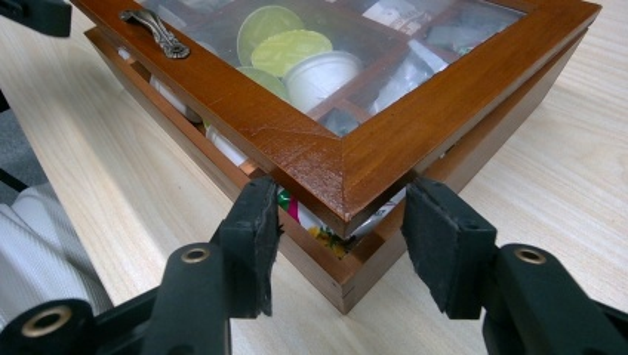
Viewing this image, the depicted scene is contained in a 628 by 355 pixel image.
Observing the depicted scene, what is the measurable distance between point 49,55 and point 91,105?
112mm

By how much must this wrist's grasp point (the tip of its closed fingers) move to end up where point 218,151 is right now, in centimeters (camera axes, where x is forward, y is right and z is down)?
(3.1, -5.1, -1.8)

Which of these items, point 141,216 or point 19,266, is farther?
point 19,266

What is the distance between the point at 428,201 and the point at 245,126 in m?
0.053

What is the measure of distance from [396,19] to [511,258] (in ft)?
0.625

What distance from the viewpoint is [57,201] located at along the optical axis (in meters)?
0.275

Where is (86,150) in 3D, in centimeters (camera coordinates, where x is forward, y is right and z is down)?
(23.4, -16.6, -2.0)

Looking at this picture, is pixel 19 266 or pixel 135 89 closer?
pixel 135 89

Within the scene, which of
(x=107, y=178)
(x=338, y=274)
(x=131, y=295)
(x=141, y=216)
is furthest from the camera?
(x=107, y=178)

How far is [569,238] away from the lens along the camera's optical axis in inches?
6.33

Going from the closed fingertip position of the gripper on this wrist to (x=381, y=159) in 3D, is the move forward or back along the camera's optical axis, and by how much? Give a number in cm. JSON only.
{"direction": "back", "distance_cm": 2.6}

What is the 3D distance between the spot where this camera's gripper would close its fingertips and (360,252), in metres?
0.022

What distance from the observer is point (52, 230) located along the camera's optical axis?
0.263 metres

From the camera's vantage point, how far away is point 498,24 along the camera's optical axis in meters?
0.186

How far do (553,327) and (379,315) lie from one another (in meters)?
0.111

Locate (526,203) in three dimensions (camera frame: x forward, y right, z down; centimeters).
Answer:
(17.4, 11.6, 1.4)

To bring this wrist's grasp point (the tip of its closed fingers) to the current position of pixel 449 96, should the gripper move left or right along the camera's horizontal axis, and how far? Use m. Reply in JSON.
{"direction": "right", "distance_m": 0.035}

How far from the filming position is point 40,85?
28.8 cm

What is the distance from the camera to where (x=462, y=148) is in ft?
0.396

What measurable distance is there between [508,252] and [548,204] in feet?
0.455

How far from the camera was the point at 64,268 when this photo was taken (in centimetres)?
23.0

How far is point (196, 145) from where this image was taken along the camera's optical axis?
0.152 metres

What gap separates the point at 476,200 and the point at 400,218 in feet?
0.319

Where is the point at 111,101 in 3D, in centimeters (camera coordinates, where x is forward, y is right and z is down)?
(26.3, -16.6, -6.2)

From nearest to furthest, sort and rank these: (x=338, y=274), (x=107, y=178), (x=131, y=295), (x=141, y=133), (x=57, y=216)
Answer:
(x=338, y=274) < (x=131, y=295) < (x=107, y=178) < (x=141, y=133) < (x=57, y=216)

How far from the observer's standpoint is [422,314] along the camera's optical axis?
5.82 inches

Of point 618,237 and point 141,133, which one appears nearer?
point 618,237
